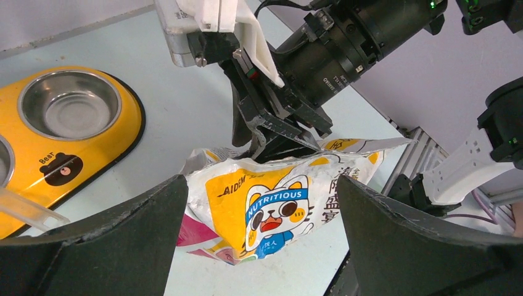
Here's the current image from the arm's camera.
> In order to align with the translucent scoop, should the arm translate left or right? Answer in JSON.
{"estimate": "left"}
> how much left or right till im lined up with the pet food bag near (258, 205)
(Unit: cm) Answer in JSON. Count right as positive.
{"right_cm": -0.3}
> In gripper-forward terms, how far away is the pet food bag from the tips? (Unit: cm) Answer in JSON.
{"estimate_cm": 6.4}
